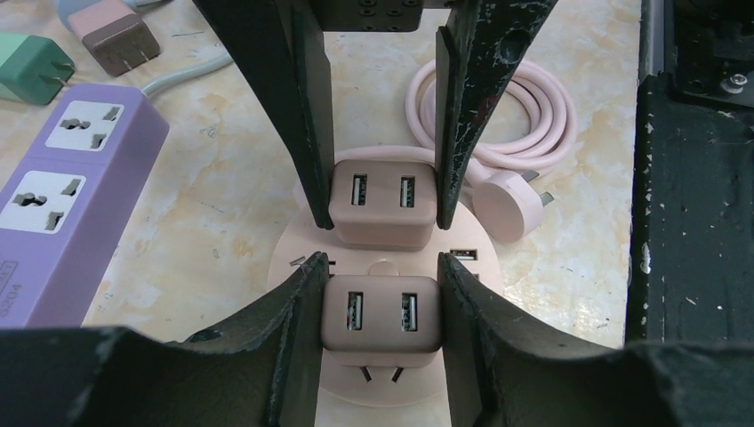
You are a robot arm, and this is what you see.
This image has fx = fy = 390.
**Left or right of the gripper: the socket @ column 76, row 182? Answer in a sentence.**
In the photo, the socket @ column 76, row 182 is found to the left of the gripper.

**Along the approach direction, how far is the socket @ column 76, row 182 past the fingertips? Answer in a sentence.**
The gripper's remaining advance to be level with the socket @ column 76, row 182 is 60 millimeters.

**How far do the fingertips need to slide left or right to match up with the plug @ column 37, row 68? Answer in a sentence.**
Laterally, the plug @ column 37, row 68 lies away from the gripper tips by 228 millimeters left.

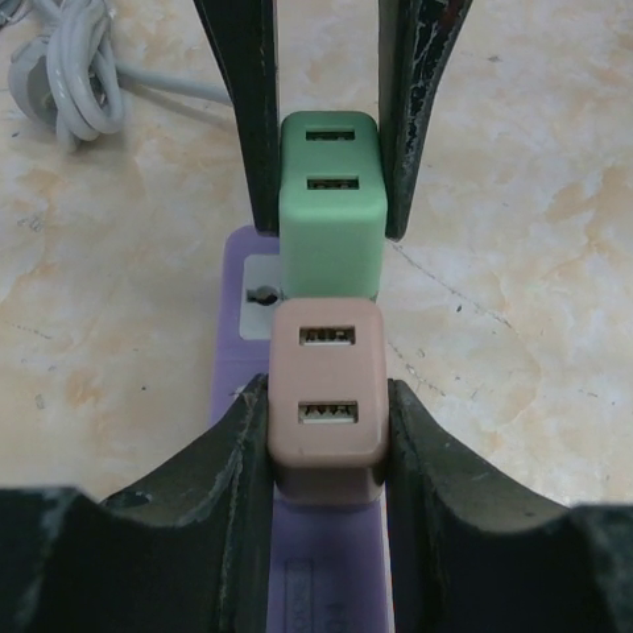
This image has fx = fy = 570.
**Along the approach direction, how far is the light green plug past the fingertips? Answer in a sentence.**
The gripper's remaining advance to be level with the light green plug is 30 millimeters.

